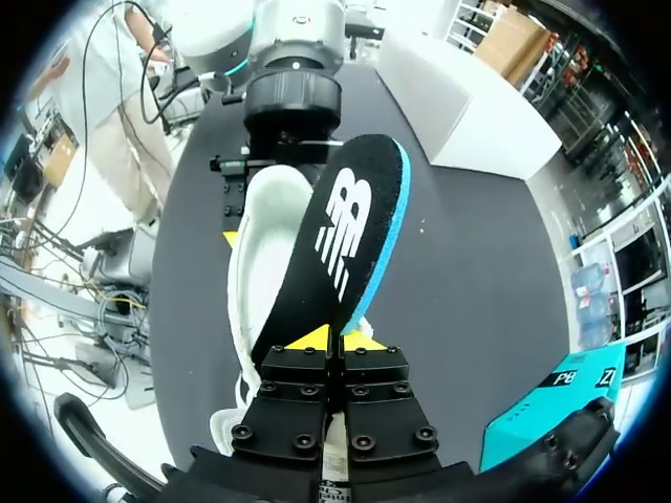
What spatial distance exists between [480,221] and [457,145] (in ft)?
0.401

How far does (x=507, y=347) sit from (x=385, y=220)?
30.1cm

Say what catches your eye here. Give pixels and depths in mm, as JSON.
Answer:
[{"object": "shoebox", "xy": [461, 94], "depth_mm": 201}, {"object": "insole", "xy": [341, 241], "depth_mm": 102}]

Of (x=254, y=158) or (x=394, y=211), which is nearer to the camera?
(x=394, y=211)

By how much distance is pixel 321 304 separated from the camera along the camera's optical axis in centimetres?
10.6

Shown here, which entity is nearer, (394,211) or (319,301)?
(394,211)

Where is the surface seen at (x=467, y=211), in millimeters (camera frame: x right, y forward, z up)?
(197, 294, 55)

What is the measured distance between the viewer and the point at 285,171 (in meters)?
0.140

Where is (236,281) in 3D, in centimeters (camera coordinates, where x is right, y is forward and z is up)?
(-7.2, 14.6, -2.4)

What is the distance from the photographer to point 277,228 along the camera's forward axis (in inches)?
6.66

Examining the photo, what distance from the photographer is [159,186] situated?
0.860m

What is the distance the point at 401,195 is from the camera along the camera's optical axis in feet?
0.274

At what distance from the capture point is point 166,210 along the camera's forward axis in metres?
0.238

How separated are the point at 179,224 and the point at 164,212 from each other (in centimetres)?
4.3

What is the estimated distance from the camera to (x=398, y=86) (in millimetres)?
356

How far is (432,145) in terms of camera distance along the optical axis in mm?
301

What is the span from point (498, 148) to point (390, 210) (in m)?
0.343

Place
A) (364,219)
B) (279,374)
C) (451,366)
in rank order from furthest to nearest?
1. (451,366)
2. (364,219)
3. (279,374)
